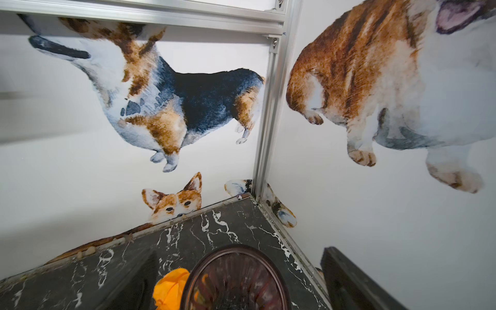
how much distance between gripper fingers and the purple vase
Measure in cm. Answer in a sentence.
It measures 13.0 cm.
